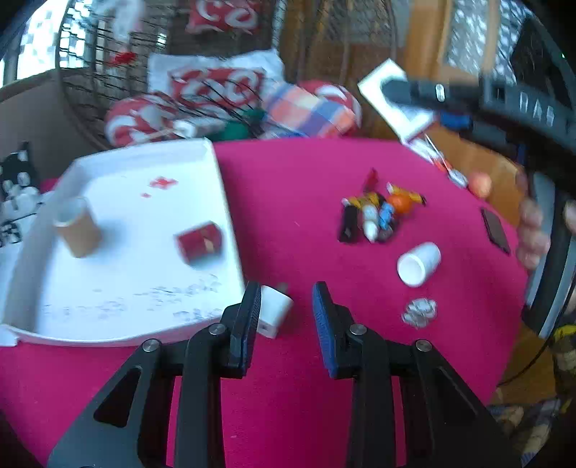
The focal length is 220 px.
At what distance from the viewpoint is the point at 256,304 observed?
0.328 feet

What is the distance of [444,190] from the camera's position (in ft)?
1.465

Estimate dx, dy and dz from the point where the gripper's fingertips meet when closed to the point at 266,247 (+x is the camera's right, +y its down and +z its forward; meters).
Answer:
(-0.019, -0.023, 0.104)

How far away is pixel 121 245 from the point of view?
7.70 inches

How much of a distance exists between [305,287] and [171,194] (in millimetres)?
212

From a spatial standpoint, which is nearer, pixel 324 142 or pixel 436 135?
pixel 324 142

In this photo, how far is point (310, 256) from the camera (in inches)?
9.25

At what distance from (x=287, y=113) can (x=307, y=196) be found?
429 mm

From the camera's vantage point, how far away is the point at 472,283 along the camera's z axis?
0.238 metres

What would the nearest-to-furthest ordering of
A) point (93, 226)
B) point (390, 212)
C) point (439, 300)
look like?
point (93, 226) → point (439, 300) → point (390, 212)

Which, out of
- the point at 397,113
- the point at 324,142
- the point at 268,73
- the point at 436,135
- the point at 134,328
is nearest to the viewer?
the point at 397,113

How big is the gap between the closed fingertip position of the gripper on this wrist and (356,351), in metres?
0.067

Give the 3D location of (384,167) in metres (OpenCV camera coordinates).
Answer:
(0.228, -0.157, 0.454)

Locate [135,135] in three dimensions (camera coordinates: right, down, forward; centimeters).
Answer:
(-29.3, -19.6, 33.1)

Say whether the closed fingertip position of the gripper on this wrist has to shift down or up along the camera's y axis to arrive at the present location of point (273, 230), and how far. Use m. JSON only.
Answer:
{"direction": "up", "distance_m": 0.040}

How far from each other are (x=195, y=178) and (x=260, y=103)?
602mm

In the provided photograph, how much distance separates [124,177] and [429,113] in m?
0.395

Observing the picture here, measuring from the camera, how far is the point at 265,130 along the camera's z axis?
0.618 metres

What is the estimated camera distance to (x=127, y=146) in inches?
12.98

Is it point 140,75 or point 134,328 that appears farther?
point 140,75

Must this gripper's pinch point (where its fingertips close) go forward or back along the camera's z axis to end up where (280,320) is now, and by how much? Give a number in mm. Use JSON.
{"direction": "forward", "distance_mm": 24}

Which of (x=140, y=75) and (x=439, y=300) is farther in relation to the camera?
(x=140, y=75)

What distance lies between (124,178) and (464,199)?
75.2 centimetres

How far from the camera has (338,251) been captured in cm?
24.7

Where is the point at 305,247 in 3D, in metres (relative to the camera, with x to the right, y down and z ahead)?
(0.023, 0.013, 0.244)

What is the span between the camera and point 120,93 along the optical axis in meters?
0.456

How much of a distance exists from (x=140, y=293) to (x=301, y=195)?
0.796ft
